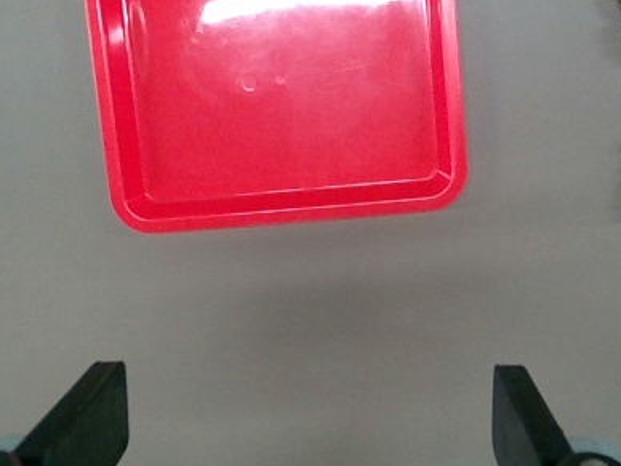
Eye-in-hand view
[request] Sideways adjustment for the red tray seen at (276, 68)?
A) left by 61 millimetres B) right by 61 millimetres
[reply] A) left by 61 millimetres
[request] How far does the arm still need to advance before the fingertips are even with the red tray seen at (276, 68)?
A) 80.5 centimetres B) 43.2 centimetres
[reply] B) 43.2 centimetres
